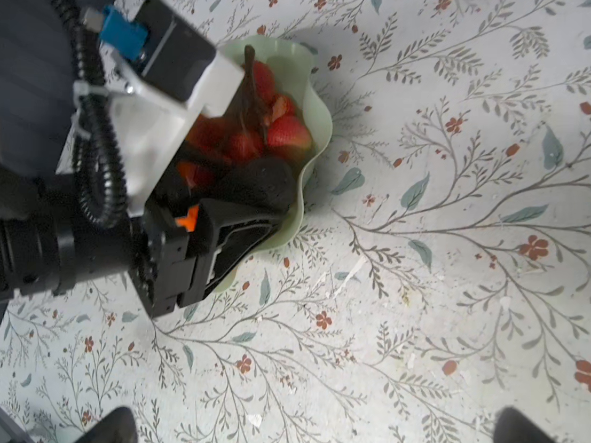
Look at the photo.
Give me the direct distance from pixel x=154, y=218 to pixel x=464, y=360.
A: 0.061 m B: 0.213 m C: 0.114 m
B: 0.213 m
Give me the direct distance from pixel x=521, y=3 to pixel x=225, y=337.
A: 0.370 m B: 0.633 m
A: 0.370 m
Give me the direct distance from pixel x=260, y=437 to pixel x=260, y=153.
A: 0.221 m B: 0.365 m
A: 0.221 m
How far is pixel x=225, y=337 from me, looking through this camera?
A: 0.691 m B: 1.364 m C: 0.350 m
C: 0.350 m
